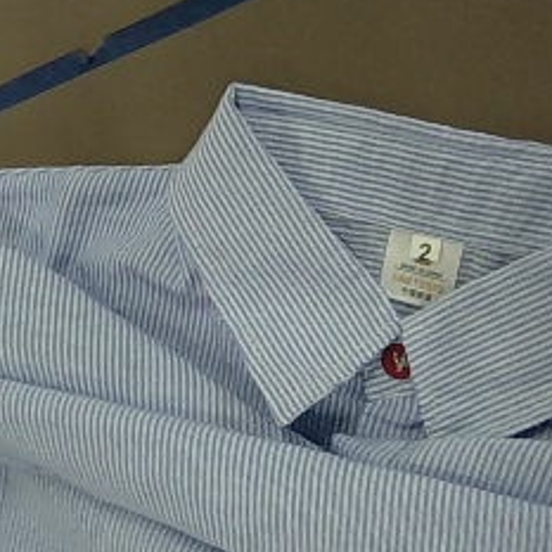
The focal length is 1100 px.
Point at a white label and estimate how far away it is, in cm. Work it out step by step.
Location: (422, 264)
Endpoints: (383, 261), (455, 276)
Size in pixels = √((455 - 383)² + (276 - 261)²) = 74 px
Actual size ≈ 2.3 cm
Distance = focal length · actual size / size in pixels = 1100 · 2.3 / 74 = 34.2 cm
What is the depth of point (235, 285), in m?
0.372
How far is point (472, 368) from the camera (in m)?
0.334
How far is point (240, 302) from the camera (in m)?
0.369
